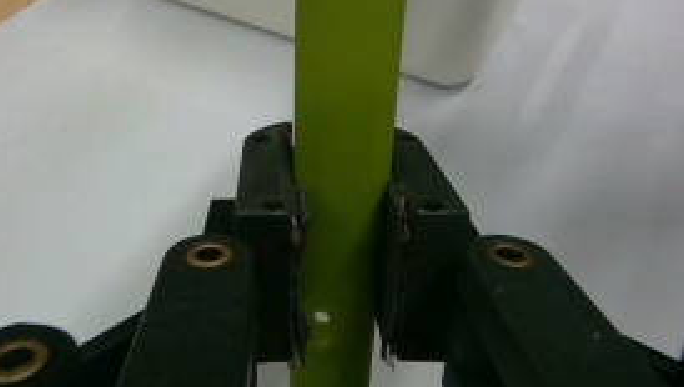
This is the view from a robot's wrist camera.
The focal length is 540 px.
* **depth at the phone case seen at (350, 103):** 3 inches
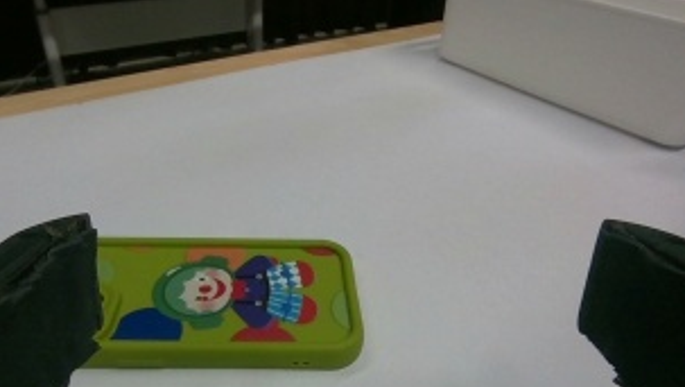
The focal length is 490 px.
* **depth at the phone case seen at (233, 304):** 9 inches
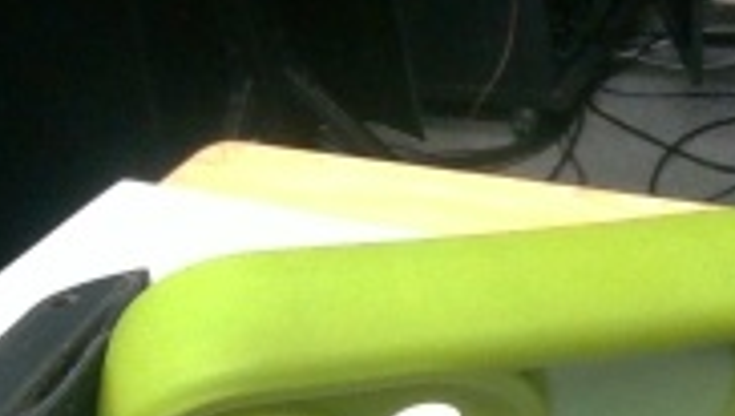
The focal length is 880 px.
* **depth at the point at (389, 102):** 65 inches
